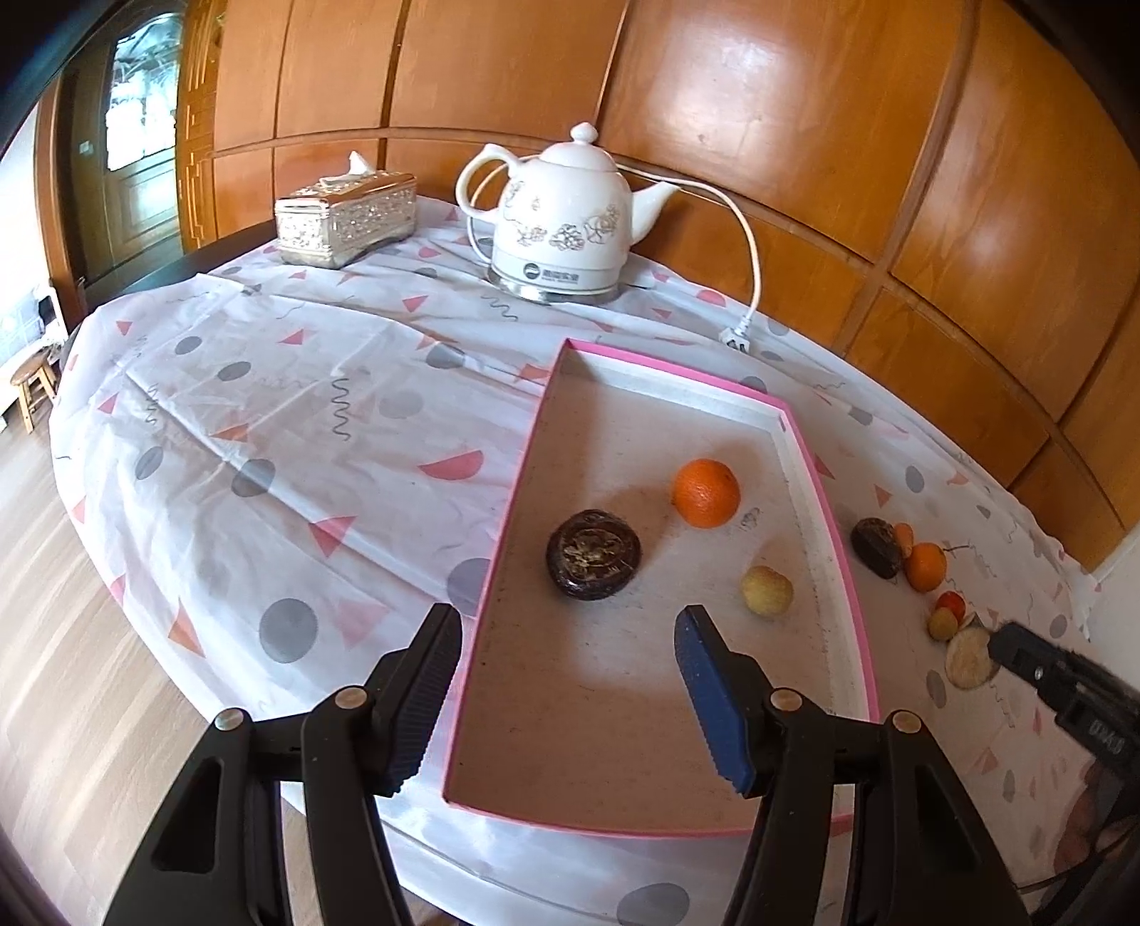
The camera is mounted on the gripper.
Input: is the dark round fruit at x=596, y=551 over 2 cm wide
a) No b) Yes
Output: b)
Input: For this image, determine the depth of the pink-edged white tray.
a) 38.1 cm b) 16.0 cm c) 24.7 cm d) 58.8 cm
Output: b)
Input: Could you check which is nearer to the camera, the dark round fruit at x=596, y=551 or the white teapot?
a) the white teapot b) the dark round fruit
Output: b)
